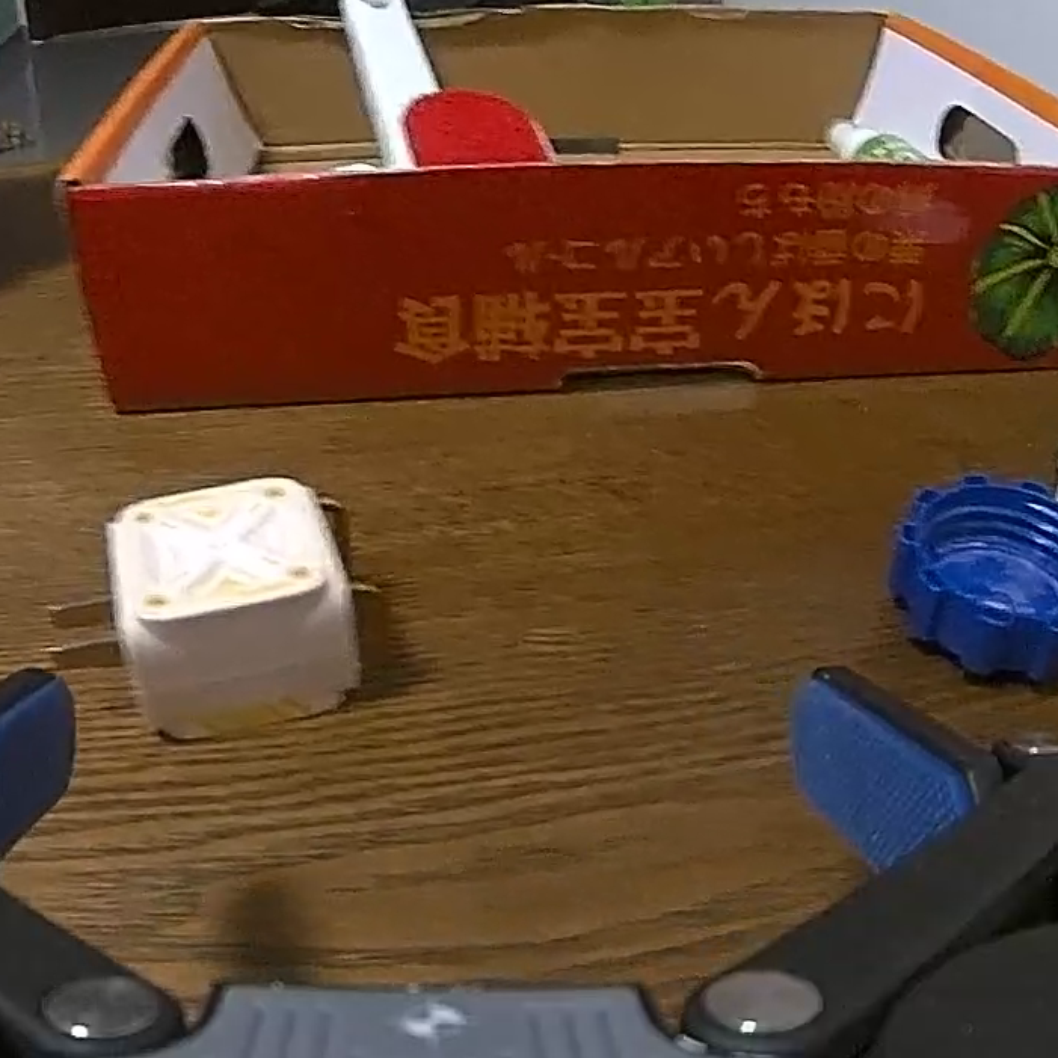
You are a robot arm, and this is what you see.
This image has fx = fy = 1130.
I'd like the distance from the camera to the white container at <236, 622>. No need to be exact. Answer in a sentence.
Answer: The photo places the white container at <236, 622> at a depth of 201 millimetres.
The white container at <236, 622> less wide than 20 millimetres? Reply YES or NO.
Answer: NO
